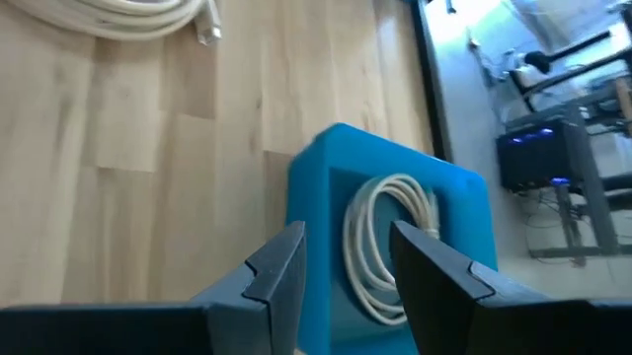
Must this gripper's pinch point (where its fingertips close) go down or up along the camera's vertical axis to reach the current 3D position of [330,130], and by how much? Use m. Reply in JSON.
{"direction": "up", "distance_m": 0.057}

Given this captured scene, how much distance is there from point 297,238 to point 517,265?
2840 mm

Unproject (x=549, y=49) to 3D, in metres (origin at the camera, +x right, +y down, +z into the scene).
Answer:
(2.508, -1.420, 3.474)

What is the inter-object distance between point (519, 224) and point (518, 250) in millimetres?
232

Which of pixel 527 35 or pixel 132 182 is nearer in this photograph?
pixel 132 182

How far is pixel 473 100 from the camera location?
259.2 centimetres

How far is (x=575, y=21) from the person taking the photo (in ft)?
12.14

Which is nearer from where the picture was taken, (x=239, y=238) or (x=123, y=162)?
(x=123, y=162)

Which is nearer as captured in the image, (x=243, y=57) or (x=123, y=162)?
(x=123, y=162)

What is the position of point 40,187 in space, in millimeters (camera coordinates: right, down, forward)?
(-167, 5, 188)

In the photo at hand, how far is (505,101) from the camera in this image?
9.874 feet

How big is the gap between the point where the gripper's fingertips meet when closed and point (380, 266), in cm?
20.6

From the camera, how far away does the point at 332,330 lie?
28.7 cm

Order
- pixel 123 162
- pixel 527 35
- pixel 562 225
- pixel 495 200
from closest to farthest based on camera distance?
pixel 123 162, pixel 495 200, pixel 562 225, pixel 527 35

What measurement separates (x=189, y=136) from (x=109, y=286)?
0.12 meters

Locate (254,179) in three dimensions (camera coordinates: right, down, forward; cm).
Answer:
(-5.8, 0.1, 27.8)

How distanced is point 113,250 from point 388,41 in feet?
1.41

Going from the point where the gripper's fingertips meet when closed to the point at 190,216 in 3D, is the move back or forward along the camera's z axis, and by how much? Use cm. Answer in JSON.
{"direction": "forward", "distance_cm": 12.9}

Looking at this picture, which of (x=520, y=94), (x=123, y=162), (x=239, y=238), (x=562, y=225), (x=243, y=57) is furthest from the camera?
(x=520, y=94)

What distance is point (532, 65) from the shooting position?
3049 mm

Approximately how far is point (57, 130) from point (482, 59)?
3.35 m

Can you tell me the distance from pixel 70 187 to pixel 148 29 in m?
0.12

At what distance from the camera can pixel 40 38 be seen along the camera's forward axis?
0.20m

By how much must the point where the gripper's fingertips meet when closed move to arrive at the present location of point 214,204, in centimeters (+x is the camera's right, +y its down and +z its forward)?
(-9.5, 0.2, 14.3)

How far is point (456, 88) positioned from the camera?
245.4 cm

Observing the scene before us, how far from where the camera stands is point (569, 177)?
7.433ft

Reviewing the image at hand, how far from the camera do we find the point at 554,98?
2.97 m
